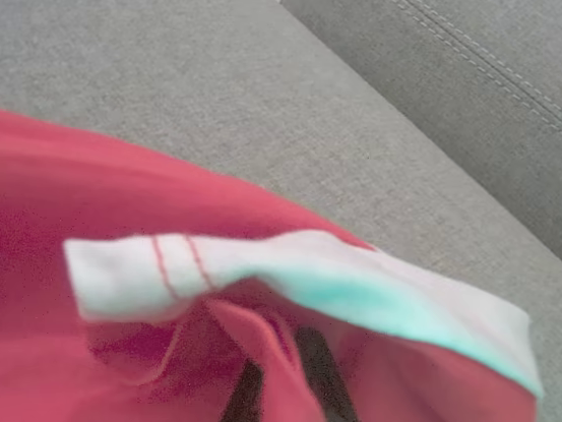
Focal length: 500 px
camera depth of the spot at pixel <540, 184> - 29 centimetres
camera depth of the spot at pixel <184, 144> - 17 centimetres
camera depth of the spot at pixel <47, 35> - 19 centimetres
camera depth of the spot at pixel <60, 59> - 18 centimetres
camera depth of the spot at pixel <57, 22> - 19 centimetres
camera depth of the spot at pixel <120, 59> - 19 centimetres
